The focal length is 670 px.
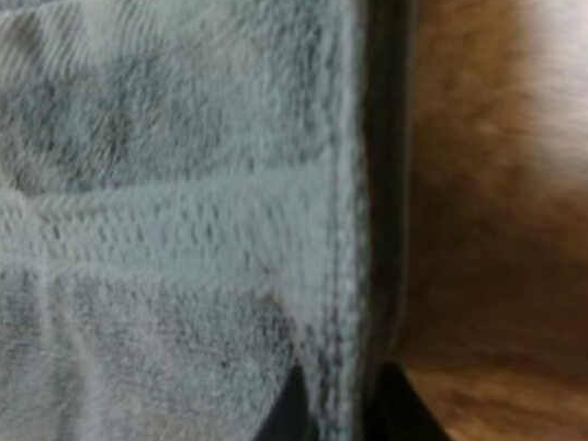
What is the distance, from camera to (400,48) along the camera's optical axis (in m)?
0.12

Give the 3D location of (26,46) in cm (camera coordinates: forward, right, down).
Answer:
(17.6, -6.8, -4.4)

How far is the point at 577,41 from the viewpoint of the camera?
0.348 feet

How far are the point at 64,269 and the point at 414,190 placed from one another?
0.11 m

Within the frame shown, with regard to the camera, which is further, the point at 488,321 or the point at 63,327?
the point at 63,327

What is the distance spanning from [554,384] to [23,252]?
14.8 centimetres

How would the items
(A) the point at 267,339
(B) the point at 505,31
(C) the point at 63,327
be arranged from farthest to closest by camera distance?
(C) the point at 63,327, (A) the point at 267,339, (B) the point at 505,31

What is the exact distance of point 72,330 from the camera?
189mm

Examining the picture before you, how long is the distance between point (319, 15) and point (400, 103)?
0.84 inches

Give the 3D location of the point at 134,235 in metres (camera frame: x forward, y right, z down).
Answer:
(0.165, -0.039, 0.004)

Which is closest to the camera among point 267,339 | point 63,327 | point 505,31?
point 505,31

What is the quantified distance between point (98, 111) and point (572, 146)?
109 mm

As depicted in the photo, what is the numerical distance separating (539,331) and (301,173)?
0.171ft

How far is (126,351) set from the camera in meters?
0.18

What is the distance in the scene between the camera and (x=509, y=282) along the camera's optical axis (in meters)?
0.12

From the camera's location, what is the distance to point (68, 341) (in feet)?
0.63

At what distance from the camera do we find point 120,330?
0.18 m

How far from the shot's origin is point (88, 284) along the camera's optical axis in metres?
0.18

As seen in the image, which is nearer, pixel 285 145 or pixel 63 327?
pixel 285 145

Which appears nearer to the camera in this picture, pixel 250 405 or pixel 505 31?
pixel 505 31

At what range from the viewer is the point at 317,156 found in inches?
4.92

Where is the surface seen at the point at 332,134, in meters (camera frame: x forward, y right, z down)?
(0.121, 0.007, -0.016)

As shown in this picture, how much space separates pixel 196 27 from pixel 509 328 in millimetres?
87
